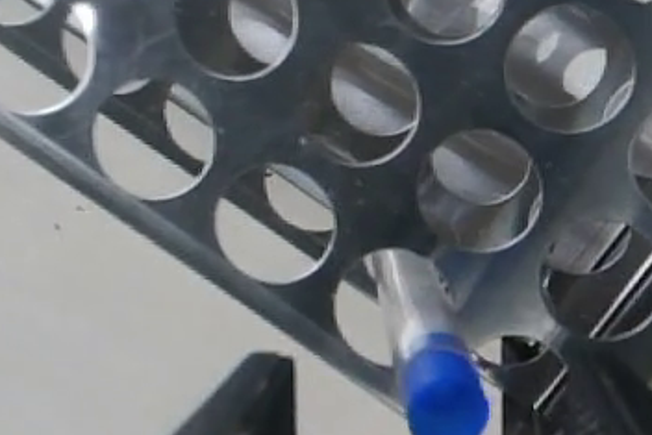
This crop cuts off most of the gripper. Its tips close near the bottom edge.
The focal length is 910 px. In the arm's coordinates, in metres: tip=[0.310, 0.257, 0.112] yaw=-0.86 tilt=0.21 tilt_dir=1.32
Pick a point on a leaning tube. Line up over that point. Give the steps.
Leaning tube: pixel (425, 326)
Spot straight below the gripper: (435, 404)
Error right in the image ≈ -0.003 m
Error up in the image ≈ 0.005 m
Image right, in the arm's axes = (cos(yaw), sin(yaw)) = (cos(-0.86), sin(-0.86)) = (0.652, -0.758)
Image up, in the arm's axes = (-sin(yaw), cos(yaw)) = (0.758, 0.652)
Move = error right × image right + error up × image up = -0.003 × (0.652, -0.758) + 0.005 × (0.758, 0.652) = (0.002, 0.006) m
New position = tip + move = (0.310, 0.257) + (0.002, 0.006) = (0.312, 0.263) m
Length of the move = √(0.002² + 0.006²) = 0.006 m
Lined up to begin with (within 0.02 m)? 0.006 < 0.02, so yes
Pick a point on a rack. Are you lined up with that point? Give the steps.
Rack: pixel (71, 123)
Spot straight below the gripper: (435, 404)
Error right in the image ≈ -0.068 m
Error up in the image ≈ 0.031 m
Image right, in the arm's axes = (cos(yaw), sin(yaw)) = (cos(-0.86), sin(-0.86)) = (0.652, -0.758)
Image up, in the arm's axes = (-sin(yaw), cos(yaw)) = (0.758, 0.652)
Move = error right × image right + error up × image up = -0.068 × (0.652, -0.758) + 0.031 × (0.758, 0.652) = (-0.021, 0.072) m
New position = tip + move = (0.310, 0.257) + (-0.021, 0.072) = (0.289, 0.329) m
Length of the move = √((-0.021)² + 0.072²) = 0.075 m
Lined up (within 0.02 m)? 0.075 ≥ 0.02, so no
